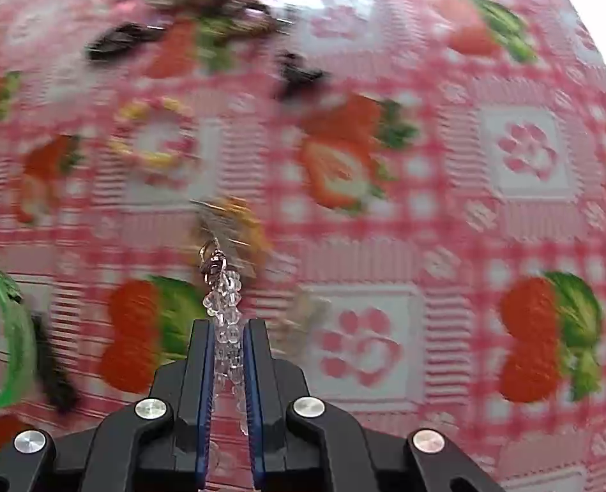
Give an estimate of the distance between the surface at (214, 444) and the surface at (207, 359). ~14.5 cm
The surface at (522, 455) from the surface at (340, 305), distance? ~15.2 cm
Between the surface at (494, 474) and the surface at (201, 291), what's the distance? ~21.6 cm
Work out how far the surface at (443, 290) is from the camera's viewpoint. ~21.9 cm
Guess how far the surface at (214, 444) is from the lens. ~20.9 cm
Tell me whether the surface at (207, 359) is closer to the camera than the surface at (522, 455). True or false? true
